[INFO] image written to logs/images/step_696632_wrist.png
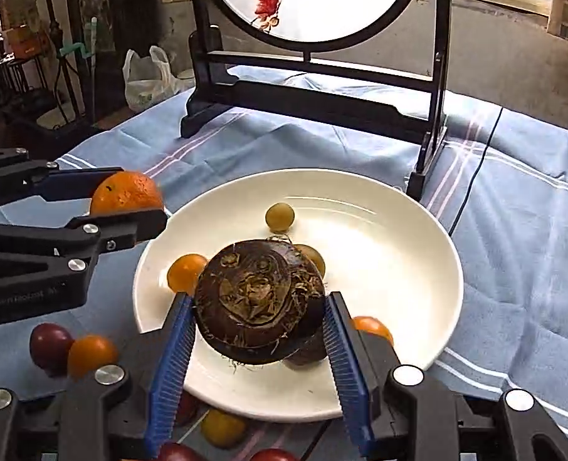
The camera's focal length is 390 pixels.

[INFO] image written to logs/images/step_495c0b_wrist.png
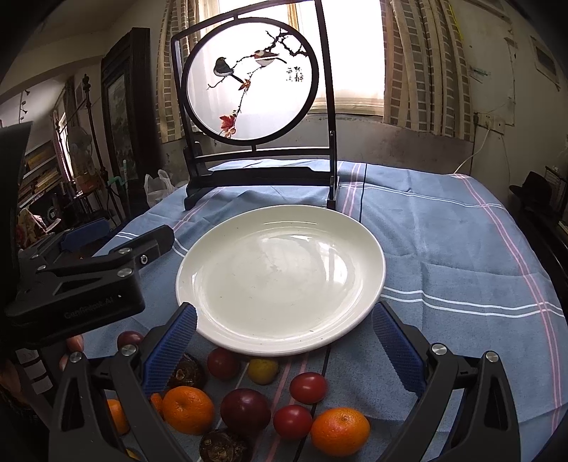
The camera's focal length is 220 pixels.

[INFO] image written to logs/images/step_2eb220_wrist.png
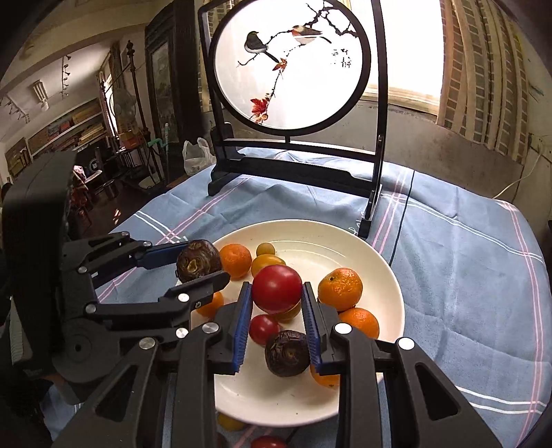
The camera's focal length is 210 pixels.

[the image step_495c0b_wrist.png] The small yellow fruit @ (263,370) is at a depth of 16.0cm.
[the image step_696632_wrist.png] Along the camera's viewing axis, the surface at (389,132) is 44.7cm out.
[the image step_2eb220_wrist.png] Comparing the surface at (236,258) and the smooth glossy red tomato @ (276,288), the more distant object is the surface at (236,258).
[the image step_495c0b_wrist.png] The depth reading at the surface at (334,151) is 38.8cm.
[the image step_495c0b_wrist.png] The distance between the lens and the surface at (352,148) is 99.8cm.
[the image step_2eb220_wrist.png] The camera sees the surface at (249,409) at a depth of 13.2cm.
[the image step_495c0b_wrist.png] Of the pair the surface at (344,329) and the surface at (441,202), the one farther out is the surface at (441,202).
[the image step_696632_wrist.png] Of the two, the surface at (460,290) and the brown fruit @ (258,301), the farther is the surface at (460,290).
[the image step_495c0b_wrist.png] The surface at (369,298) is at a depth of 19.5cm.
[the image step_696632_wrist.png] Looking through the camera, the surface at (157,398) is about 7.6cm away.
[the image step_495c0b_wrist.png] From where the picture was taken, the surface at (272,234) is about 34.3cm away.
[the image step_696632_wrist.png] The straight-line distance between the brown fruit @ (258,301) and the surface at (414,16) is 110.6cm.
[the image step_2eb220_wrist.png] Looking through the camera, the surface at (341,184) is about 36.2cm away.
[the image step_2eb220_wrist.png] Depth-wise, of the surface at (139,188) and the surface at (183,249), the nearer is the surface at (183,249).
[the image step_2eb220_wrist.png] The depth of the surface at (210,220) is 35.6cm.
